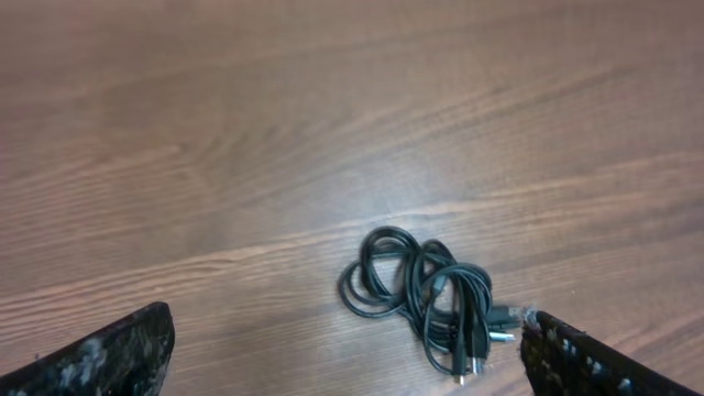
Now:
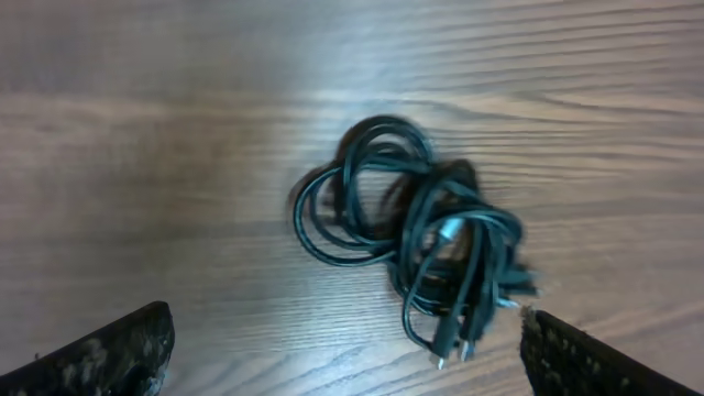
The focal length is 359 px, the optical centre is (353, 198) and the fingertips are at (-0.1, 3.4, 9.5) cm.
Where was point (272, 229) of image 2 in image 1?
[329, 308]
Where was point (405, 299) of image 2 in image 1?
[424, 340]
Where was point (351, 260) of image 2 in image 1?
[379, 312]
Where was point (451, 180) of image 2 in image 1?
[428, 252]
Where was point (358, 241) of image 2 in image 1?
[380, 299]
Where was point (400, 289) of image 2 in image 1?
[420, 335]
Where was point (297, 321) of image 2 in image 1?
[356, 375]
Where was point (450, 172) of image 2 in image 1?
[426, 247]
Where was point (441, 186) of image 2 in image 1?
[423, 257]
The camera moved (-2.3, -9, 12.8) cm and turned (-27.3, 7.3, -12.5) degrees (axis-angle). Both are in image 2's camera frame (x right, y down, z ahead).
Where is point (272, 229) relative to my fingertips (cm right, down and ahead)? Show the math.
Same point in image 1: (329, 308)
Lens distortion: small
Corrected for the turn = (329, 308) rotated by (27.3, -7.3, 12.5) degrees = (279, 122)
Parallax in y = 122 - 229 = -107 px
Pixels from centre = 122 - 198 = -76 px
Depth = (focal length · move down - pixels from centre · move ahead) / parallax = (359 · (-9) - (-76) · 12.8) / (-107) = (-3231 - (-972.8)) / (-107) = -2258.2 / (-107) = 21.1 cm
Right of the camera = (x - centre x) · depth / focal length = (272 - 353) · 21.1 / 359 = -4.8 cm
Down from the camera = (y - centre y) · depth / focal length = (229 - 198) · 21.1 / 359 = 1.8 cm
Offset = (right, down, depth) - fingertips = (-4.8, 1.8, 21.1) - (-0.1, 3.4, 9.5) = (-4.7, -1.6, 11.6) cm
Between the fingers? no
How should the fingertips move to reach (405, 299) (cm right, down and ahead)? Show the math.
Same point in image 1: (424, 340)
Lens distortion: small
Corrected for the turn = (424, 340) rotated by (27.3, -7.3, 12.5) degrees = (362, 169)
Parallax in y = 169 - 299 = -130 px
Pixels from centre = 169 - 198 = -29 px
Depth = (focal length · move down - pixels from centre · move ahead) / parallax = (359 · (-9) - (-29) · 12.8) / (-130) = (-3231 - (-371.2)) / (-130) = -2859.8 / (-130) = 22.0 cm
Right of the camera = (x - centre x) · depth / focal length = (405 - 353) · 22.0 / 359 = 3.2 cm
Down from the camera = (y - centre y) · depth / focal length = (299 - 198) · 22.0 / 359 = 6.2 cm
Offset = (right, down, depth) - fingertips = (3.2, 6.2, 22.0) - (-0.1, 3.4, 9.5) = (3.3, 2.8, 12.5) cm
Between the fingers? no
